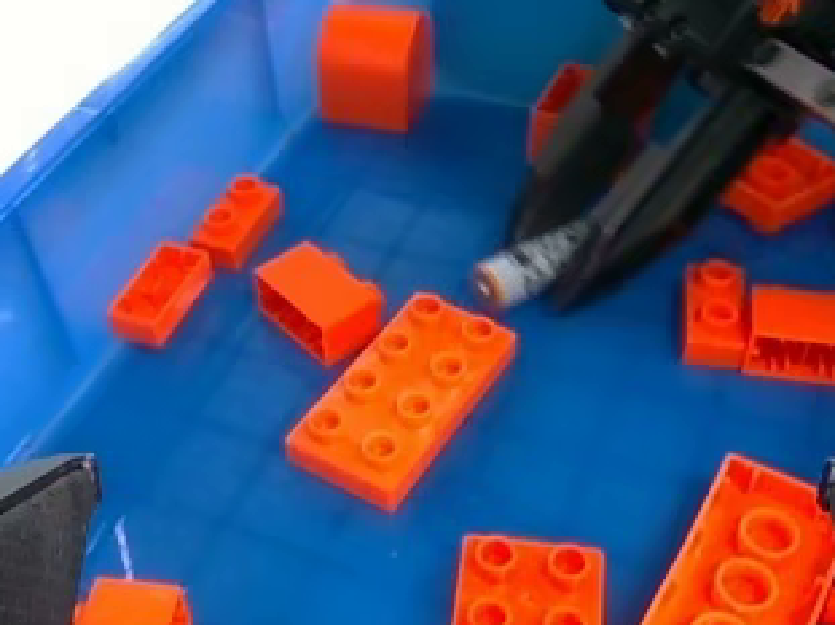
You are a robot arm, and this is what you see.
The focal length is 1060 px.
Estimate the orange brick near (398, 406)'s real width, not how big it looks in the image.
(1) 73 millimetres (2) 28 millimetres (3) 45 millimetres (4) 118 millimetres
2
